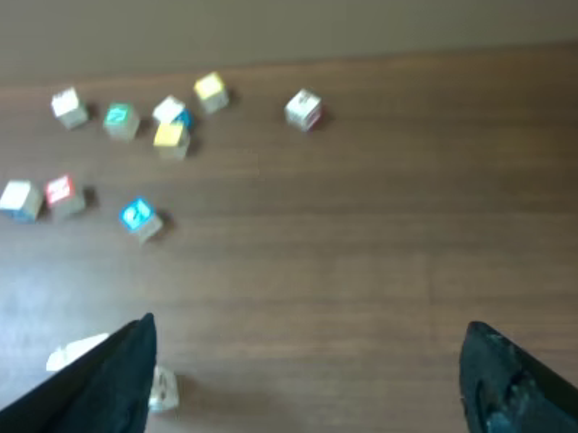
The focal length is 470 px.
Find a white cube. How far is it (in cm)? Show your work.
Position in the image: (21, 199)
Endpoints: (13, 218), (30, 183)
Size in the image = sqrt((30 - 13)**2 + (218 - 183)**2) = 39 px
Physical size ~ 4.4 cm
Distance = focal length * physical size / size in the image = 470 * 4.4 / 39 = 53.0 cm
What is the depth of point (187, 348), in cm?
45.8
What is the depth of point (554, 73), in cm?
60.7
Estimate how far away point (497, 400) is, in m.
0.078
